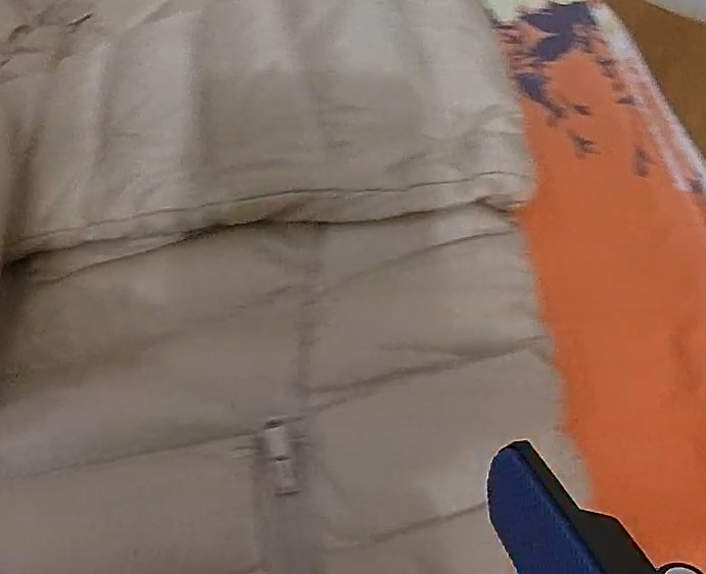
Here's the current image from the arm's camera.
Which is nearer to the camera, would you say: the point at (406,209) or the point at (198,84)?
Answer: the point at (406,209)
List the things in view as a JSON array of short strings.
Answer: ["beige quilted jacket", "zipper", "orange sheet with dark patches", "brown surface", "blue and black gripper finger"]
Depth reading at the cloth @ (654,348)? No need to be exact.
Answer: about 209 mm
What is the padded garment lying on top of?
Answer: An orange sheet with dark patches
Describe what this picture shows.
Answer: A beige quilted jacket with a zipper lies on a bright orange surface with dark purplish patches, with a blue and black gripper finger at the lower right.
